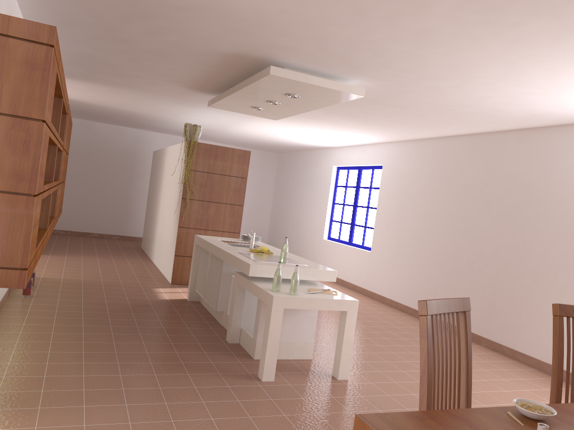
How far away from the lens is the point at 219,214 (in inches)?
278

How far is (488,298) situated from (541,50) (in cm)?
338

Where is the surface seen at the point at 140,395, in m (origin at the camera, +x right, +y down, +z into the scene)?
(-0.94, 1.15, 3.18)

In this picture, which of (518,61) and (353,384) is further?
(353,384)

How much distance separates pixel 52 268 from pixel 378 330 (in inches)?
177

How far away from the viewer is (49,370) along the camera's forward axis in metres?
3.38

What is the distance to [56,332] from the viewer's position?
4194 millimetres

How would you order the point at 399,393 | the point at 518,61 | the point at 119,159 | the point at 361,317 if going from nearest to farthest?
the point at 518,61 < the point at 399,393 < the point at 361,317 < the point at 119,159

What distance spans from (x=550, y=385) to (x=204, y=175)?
478cm

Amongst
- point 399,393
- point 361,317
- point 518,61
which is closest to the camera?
point 518,61

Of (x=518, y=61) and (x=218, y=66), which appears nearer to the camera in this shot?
(x=518, y=61)

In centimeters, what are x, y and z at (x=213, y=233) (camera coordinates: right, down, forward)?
(-105, 26, 705)

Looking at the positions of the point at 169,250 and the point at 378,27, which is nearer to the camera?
the point at 378,27

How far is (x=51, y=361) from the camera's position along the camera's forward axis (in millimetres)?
3533

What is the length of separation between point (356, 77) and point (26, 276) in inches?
122

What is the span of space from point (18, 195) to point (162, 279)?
507 centimetres

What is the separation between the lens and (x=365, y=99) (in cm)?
511

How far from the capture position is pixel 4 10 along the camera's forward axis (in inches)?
121

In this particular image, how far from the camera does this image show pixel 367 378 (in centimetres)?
408

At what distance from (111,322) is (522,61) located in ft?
13.3

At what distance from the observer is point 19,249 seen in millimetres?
2251

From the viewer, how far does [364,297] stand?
7.92m

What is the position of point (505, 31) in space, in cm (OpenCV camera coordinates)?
(126, -106, 288)
